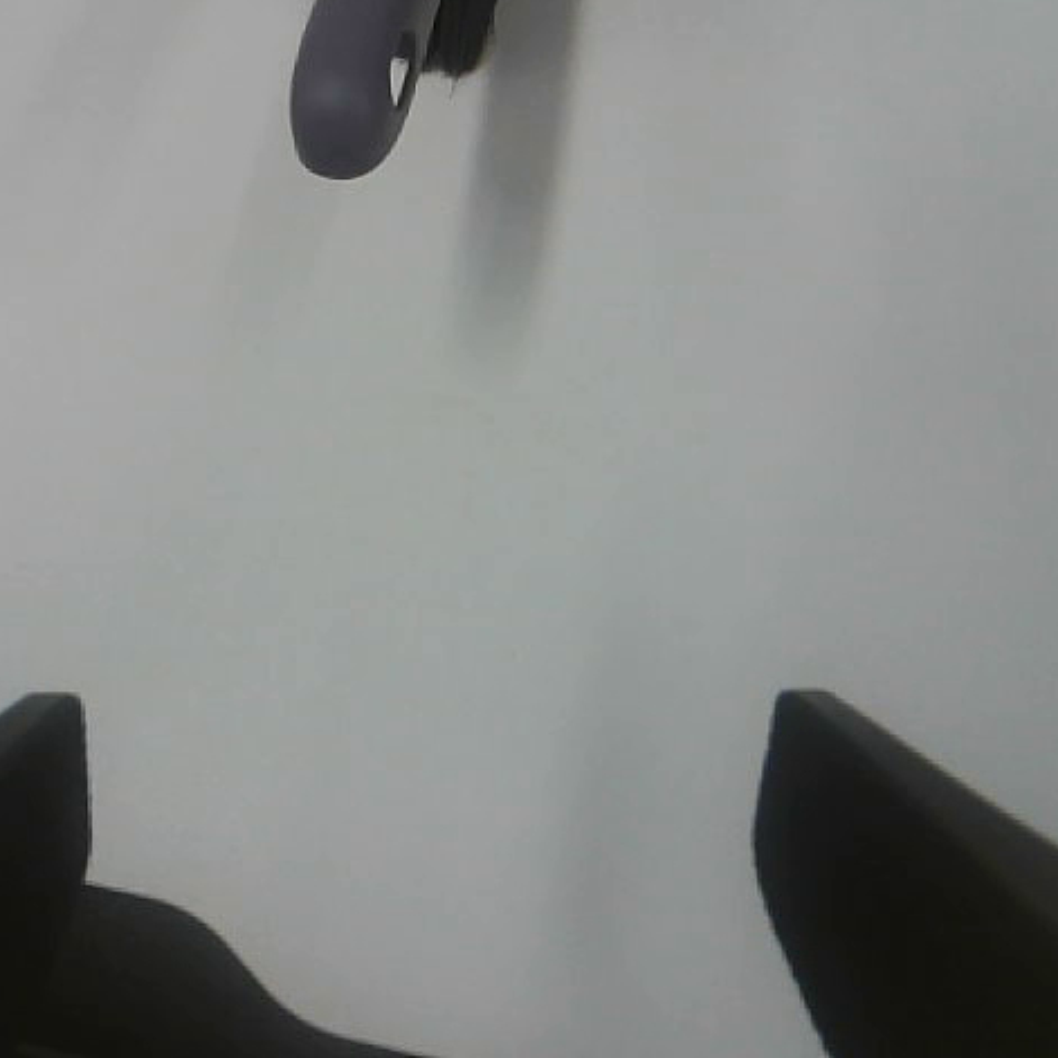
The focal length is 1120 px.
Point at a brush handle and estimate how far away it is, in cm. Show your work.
Pixel: (369, 23)
Edge pixels: (300, 56), (415, 86)
Span in pixels = sqrt((415 - 300)^2 + (86 - 56)^2) = 119 px
Physical span: about 3.0 cm
Depth = focal length * physical span / span in pixels = 1120 * 3.0 / 119 = 28.2 cm
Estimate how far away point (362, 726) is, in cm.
35.4
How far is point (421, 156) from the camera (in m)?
0.419
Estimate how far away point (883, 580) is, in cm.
36.3
